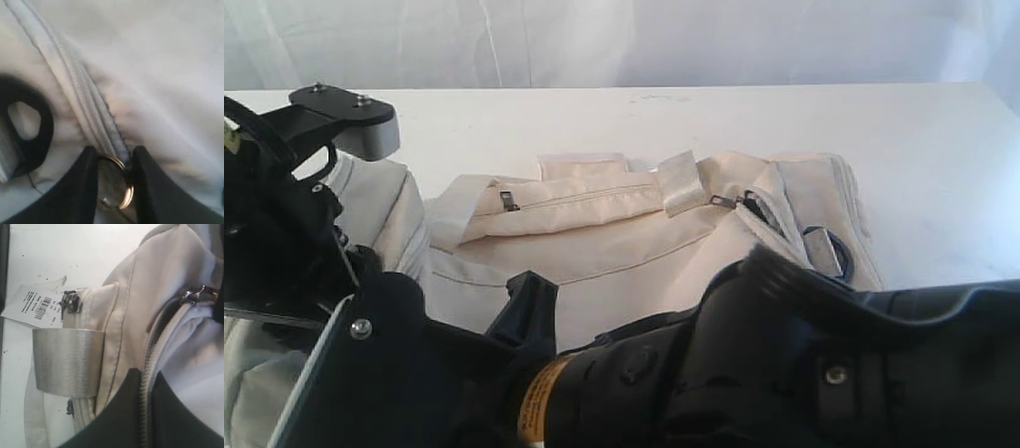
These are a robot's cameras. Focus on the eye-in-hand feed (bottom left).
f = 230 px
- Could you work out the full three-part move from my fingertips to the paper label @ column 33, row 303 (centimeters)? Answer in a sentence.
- Reaching the paper label @ column 33, row 303 means the fingers travel 13.2 cm left, 0.1 cm up and 17.3 cm forward.
